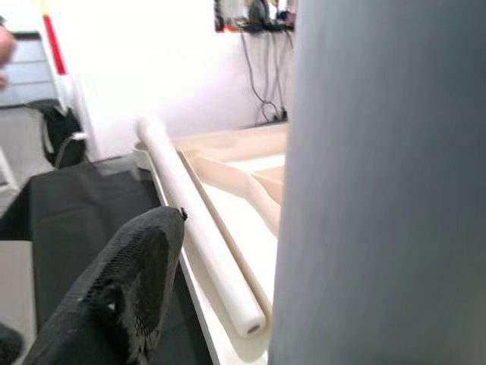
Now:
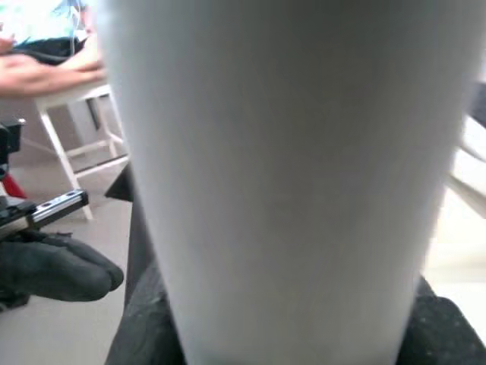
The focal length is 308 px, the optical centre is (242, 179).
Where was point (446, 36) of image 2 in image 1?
out of view
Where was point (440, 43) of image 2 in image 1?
out of view
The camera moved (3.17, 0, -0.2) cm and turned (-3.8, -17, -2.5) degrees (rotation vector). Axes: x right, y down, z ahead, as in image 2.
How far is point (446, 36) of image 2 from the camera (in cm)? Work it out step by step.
Same point in image 1: out of view, so can't triangulate
Depth by eye ≈ 3.9 cm
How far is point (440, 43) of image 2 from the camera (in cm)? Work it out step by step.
Same point in image 1: out of view, so can't triangulate
Depth by eye ≈ 3.9 cm
